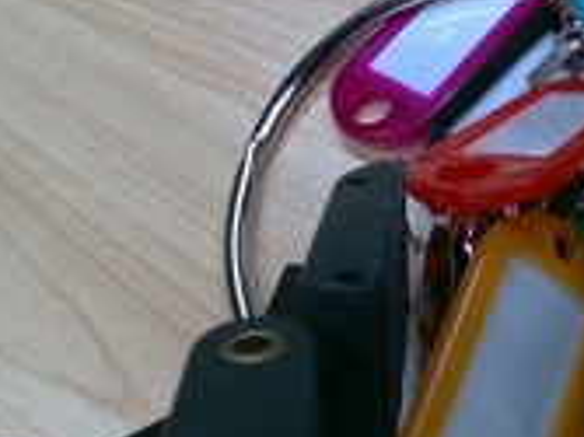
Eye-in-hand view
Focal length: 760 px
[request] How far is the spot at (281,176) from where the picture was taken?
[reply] around 129 mm
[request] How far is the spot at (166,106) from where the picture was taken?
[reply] around 140 mm
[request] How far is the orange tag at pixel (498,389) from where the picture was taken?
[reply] around 80 mm
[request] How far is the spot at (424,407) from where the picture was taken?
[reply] around 80 mm
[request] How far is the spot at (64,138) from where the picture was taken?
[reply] around 142 mm
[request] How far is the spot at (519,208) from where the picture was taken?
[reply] around 89 mm
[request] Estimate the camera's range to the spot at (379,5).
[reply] around 136 mm
